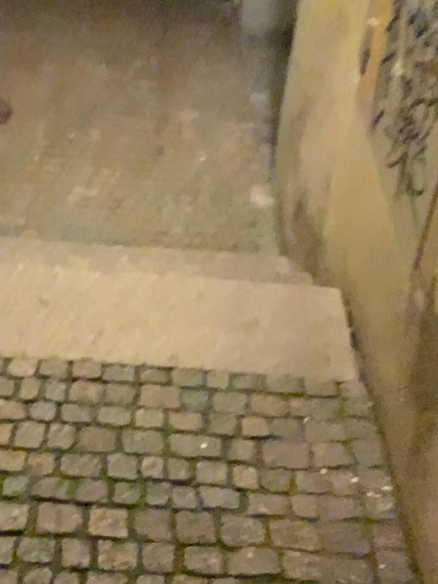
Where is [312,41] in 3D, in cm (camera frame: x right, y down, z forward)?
(29, -77, 290)

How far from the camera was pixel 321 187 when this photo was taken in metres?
2.71

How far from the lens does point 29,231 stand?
10.5 feet

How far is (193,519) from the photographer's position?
64.7 inches

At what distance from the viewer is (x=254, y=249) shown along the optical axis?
3250 millimetres

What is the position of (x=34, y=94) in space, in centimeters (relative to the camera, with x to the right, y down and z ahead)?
(-82, -88, 412)

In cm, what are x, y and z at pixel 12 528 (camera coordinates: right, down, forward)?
(-35, 40, 158)

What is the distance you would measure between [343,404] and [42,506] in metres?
0.64

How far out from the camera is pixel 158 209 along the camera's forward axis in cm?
344

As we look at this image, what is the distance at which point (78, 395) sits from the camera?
1.88m

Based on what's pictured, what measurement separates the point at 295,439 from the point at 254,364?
23cm

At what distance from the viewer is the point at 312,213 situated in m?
2.79

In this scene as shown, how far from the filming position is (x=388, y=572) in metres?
1.58

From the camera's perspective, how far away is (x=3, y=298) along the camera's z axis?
2.14 metres
